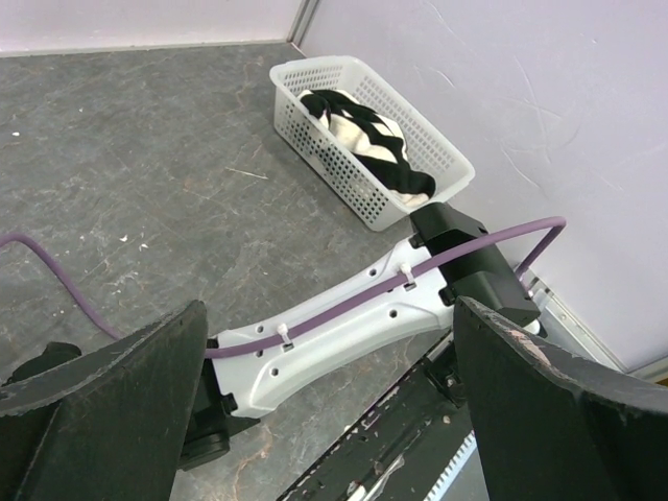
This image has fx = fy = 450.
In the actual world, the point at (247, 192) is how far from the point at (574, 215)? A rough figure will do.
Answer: About 58cm
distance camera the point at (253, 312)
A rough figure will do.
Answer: About 58cm
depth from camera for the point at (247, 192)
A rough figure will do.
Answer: About 69cm
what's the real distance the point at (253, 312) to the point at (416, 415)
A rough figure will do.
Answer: About 25cm
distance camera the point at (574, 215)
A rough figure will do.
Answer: About 82cm
